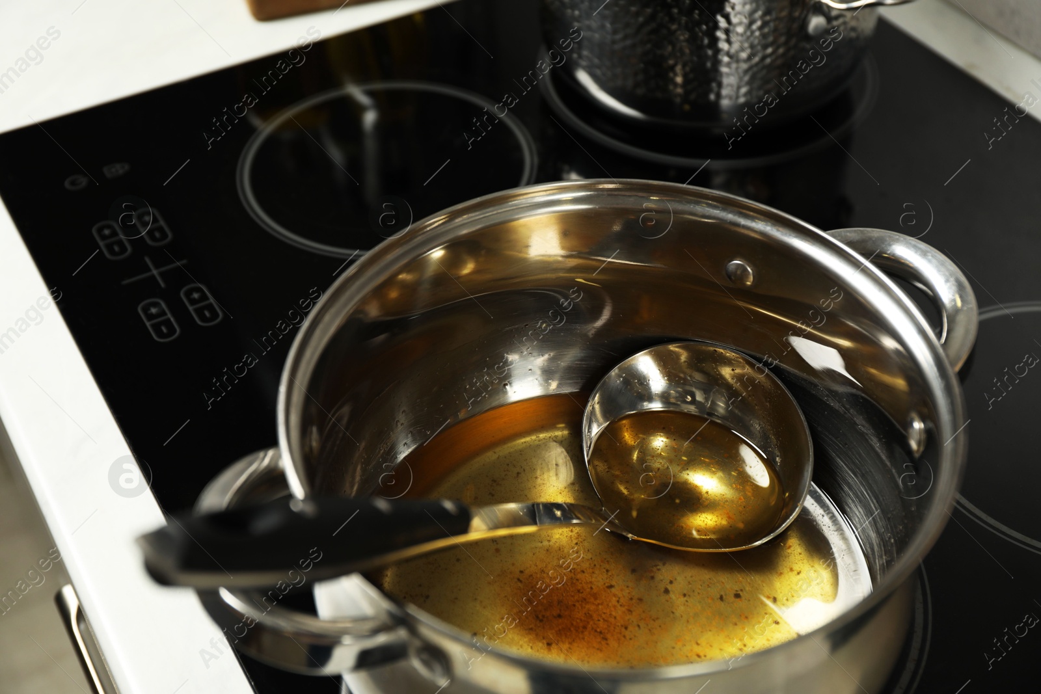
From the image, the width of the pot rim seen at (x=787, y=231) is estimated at 23.0cm.
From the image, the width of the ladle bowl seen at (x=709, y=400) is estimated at 9.4cm.
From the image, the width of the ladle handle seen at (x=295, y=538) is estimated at 2.3cm.
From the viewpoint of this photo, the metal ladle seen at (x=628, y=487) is 54.5cm away.
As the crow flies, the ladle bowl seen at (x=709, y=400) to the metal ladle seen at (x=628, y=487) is 5.6cm.
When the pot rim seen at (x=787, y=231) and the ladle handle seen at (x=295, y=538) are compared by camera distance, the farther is the pot rim.
